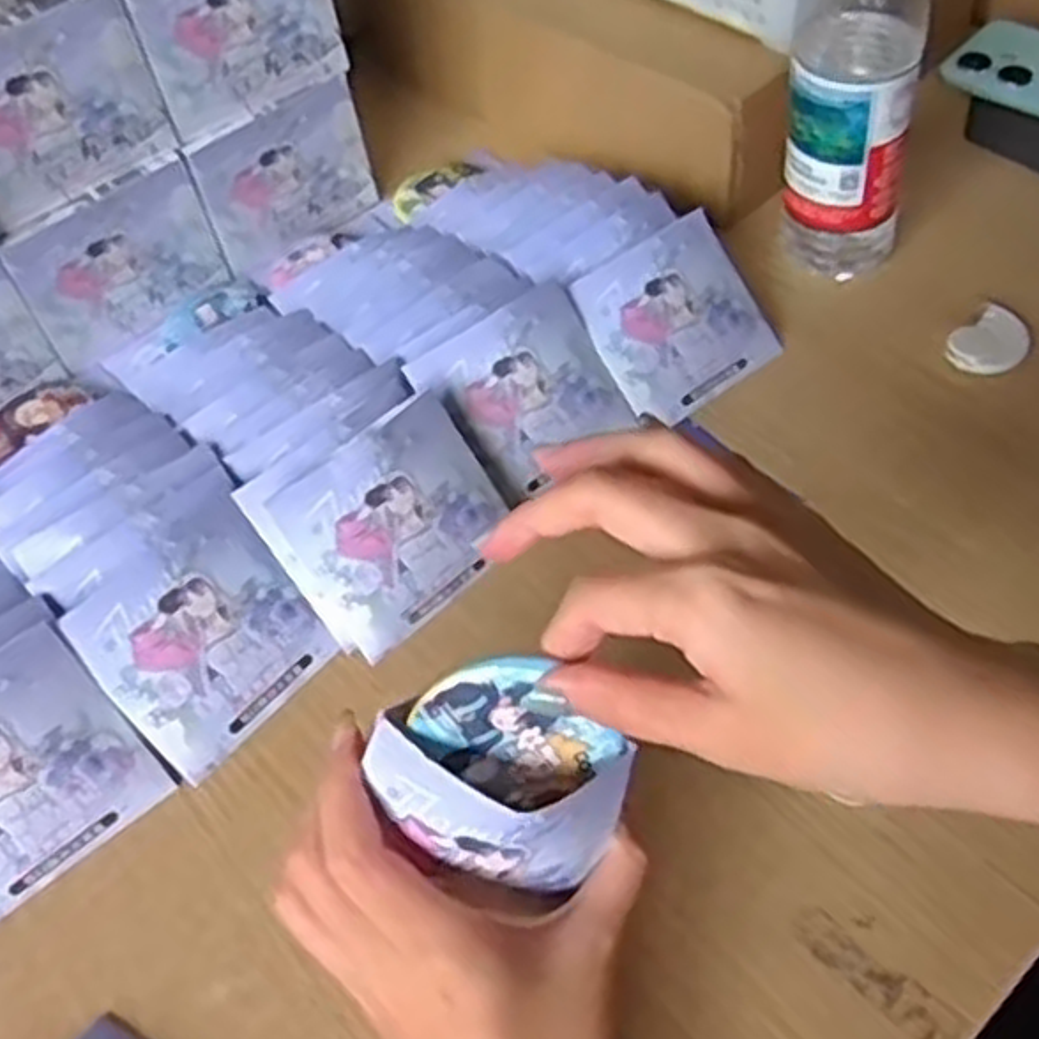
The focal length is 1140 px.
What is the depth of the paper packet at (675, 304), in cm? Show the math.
Endpoints: (629, 248), (717, 396)
True size ≈ 9.0 cm
Size in pixels = √((717 - 629)² + (396 - 248)²) = 172 px
Distance from the camera = focal length × true size / size in pixels = 1140 × 9.0 / 172 = 59.7 cm
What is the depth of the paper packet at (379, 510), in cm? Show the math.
Endpoints: (302, 592), (481, 464)
True size ≈ 9.8 cm
Size in pixels = √((481 - 302)² + (592 - 464)²) = 220 px
Distance from the camera = focal length × true size / size in pixels = 1140 × 9.8 / 220 = 50.8 cm
